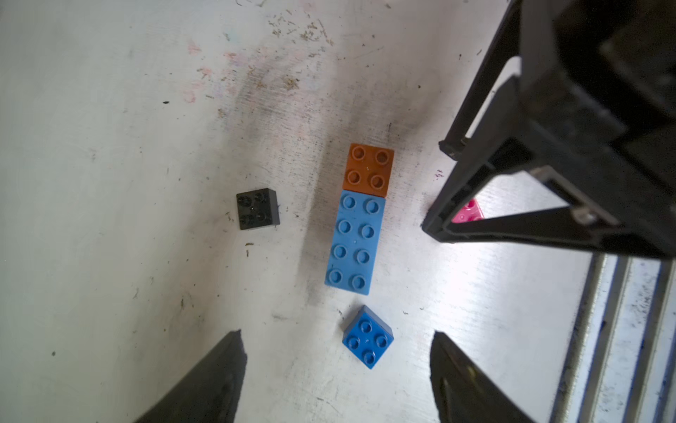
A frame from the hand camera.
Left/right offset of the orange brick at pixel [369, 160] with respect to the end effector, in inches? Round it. 1 inch right.
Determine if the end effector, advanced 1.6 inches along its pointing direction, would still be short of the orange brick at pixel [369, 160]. Yes.
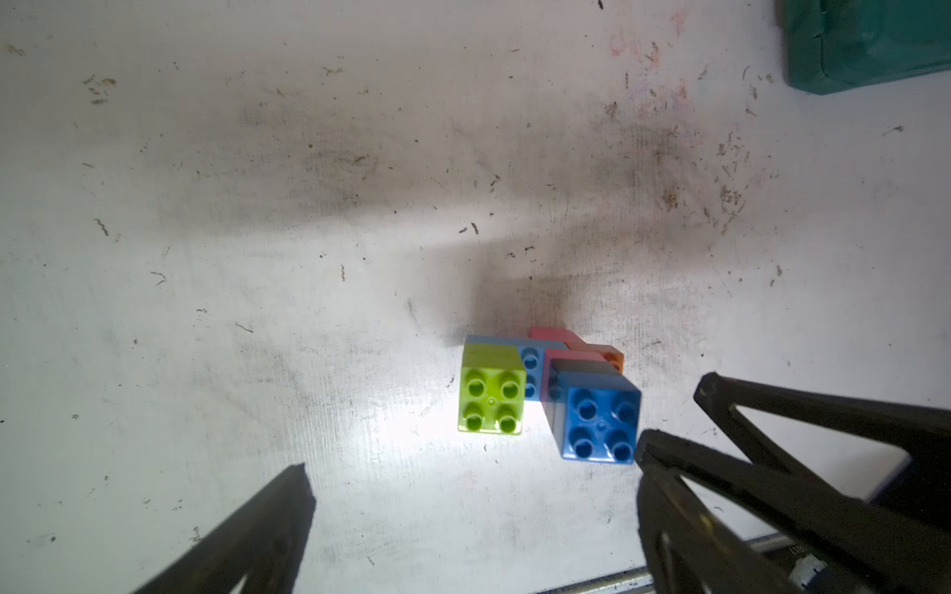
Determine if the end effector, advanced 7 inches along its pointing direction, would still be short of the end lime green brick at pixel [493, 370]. No.
